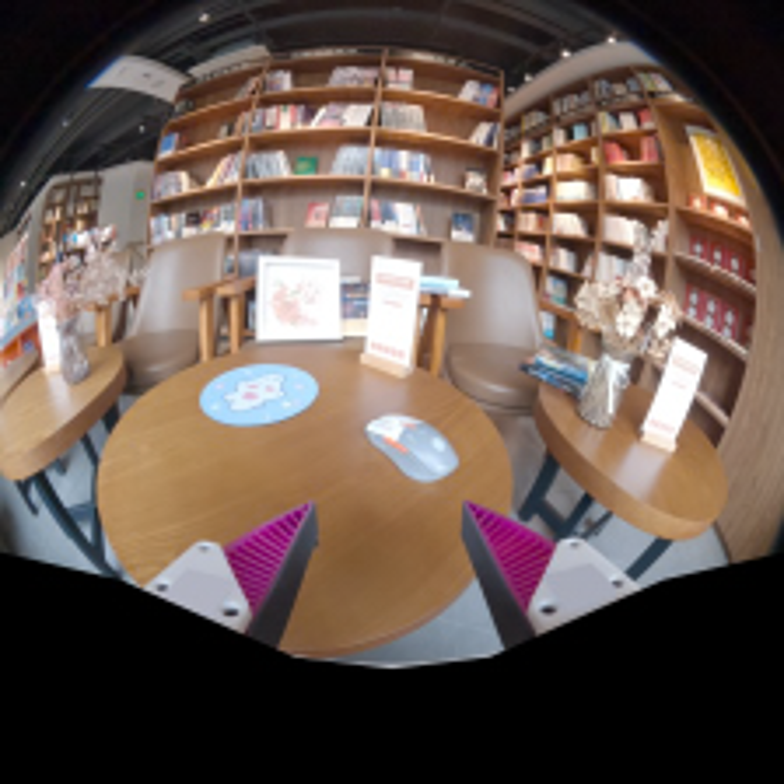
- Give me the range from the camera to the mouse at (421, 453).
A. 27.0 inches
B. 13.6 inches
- B
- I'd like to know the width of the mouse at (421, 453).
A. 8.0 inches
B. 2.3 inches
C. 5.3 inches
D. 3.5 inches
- B
